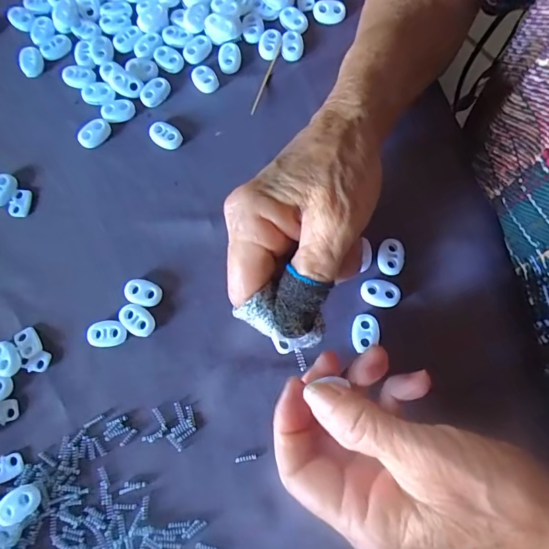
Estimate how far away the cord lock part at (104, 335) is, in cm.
24.4
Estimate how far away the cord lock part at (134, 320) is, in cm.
24.6
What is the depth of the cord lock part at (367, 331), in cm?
24.2
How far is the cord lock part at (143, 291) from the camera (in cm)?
25.1
